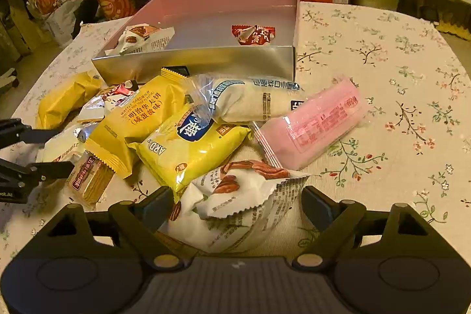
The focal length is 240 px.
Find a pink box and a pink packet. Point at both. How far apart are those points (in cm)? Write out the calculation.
Pink box: at (202, 16), depth ~ 37.1 cm
Pink packet: at (292, 140), depth ~ 16.5 cm
Gap in the image plane ~ 22.3 cm
Depth gap = 37.1 - 16.5 = 20.6 cm
Total distance = sqrt(gap in the image plane**2 + depth gap**2) = sqrt(22.3**2 + 20.6**2) = 30.4 cm
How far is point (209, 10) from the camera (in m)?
0.378
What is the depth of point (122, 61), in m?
0.255
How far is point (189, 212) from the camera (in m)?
0.138
